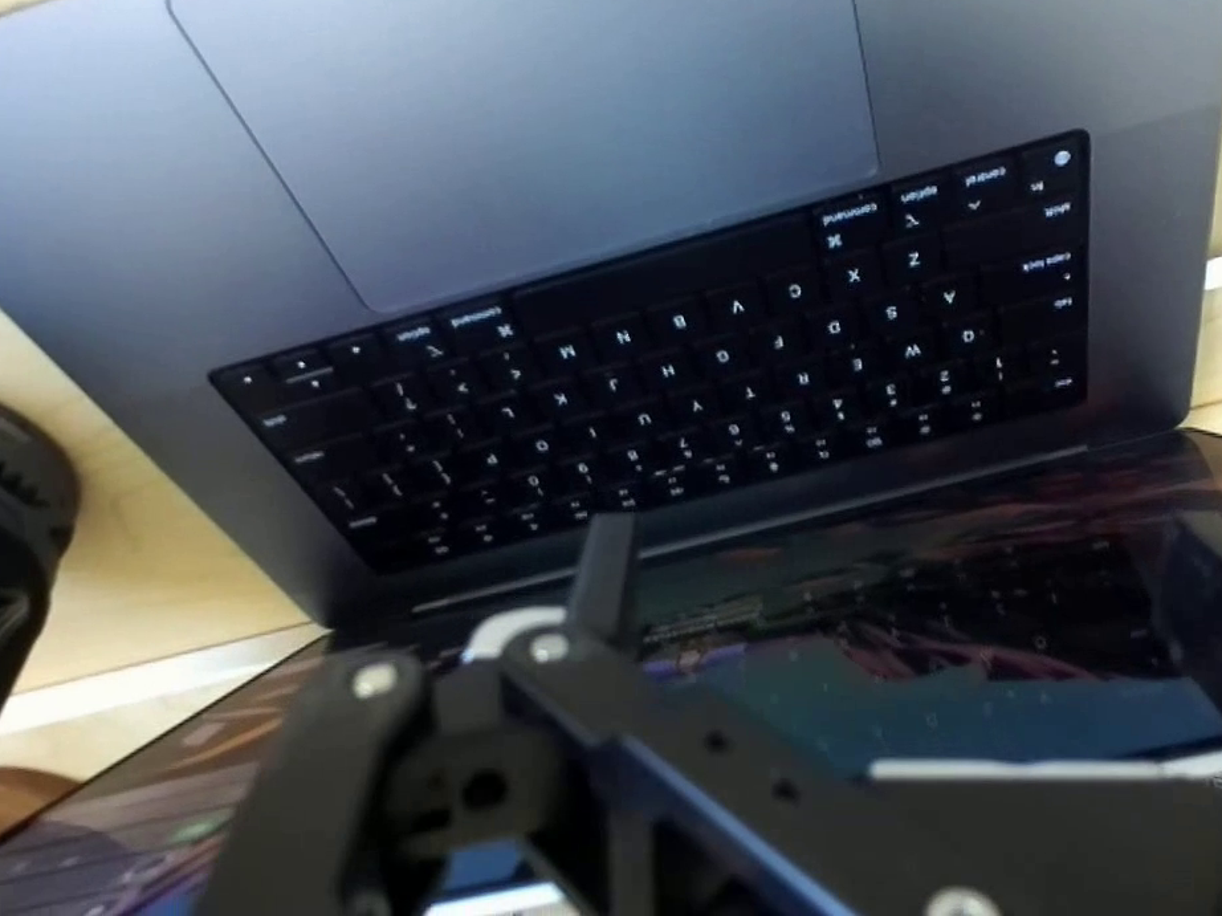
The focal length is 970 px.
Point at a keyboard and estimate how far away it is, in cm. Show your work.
Pixel: (856, 328)
Endpoints: (297, 480), (1086, 264)
Span in the image = √((1086 - 297)² + (480 - 264)²) = 818 px
Actual span ≈ 28.0 cm
Depth = focal length · actual span / span in the image = 970 · 28.0 / 818 = 33.2 cm
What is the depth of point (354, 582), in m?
0.388
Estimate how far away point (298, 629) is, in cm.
41.7
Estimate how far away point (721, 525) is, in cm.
38.3
